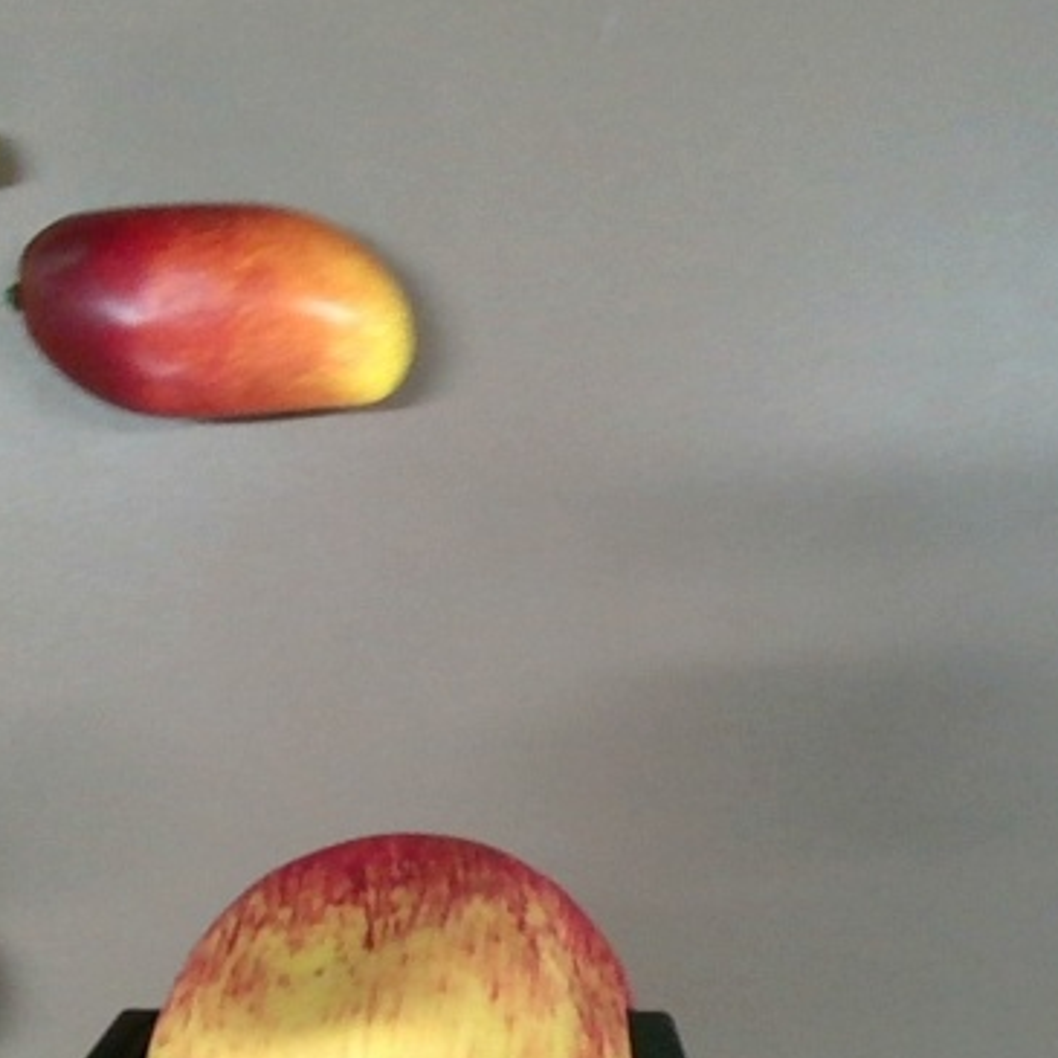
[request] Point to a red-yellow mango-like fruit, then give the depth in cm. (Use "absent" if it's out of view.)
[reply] (215,308), 33.2cm
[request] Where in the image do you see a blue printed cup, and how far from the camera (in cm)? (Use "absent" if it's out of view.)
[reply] absent
